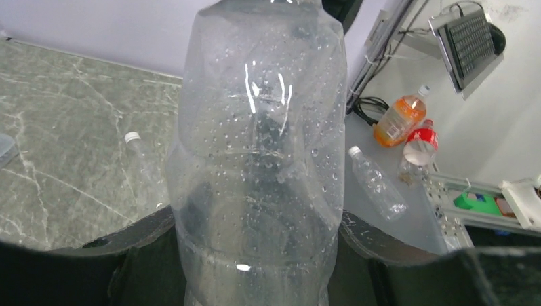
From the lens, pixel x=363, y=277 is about 6.6 centimetres away.
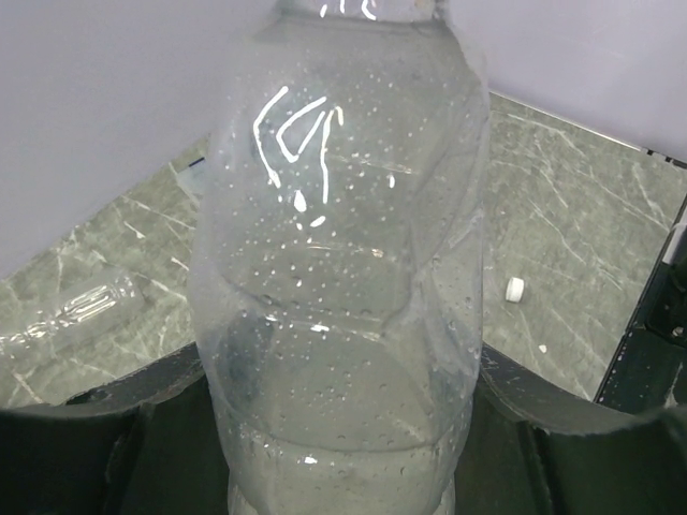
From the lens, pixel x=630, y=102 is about 75.3 centimetres away.
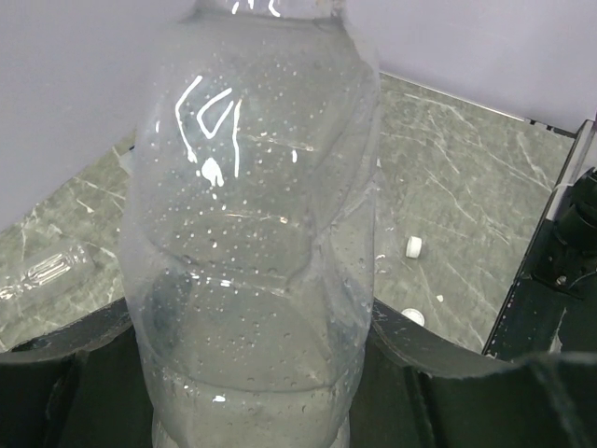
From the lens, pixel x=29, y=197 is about 65.3 centimetres away.
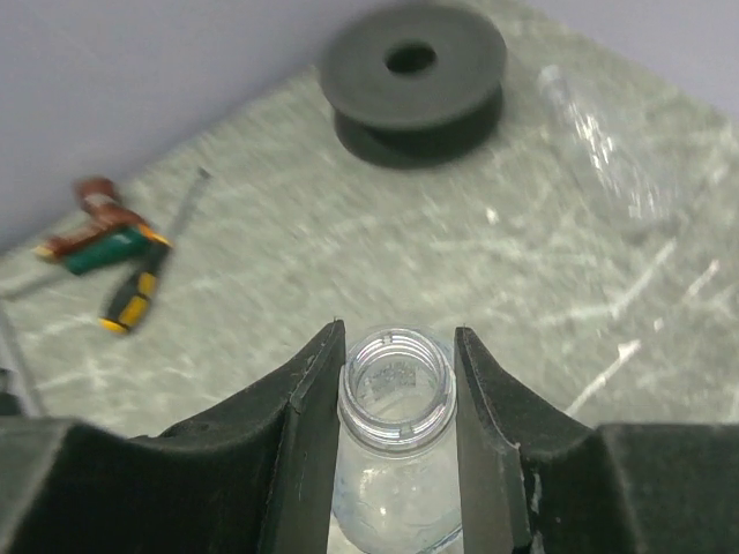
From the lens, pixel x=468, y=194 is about 50.6 centimetres away.
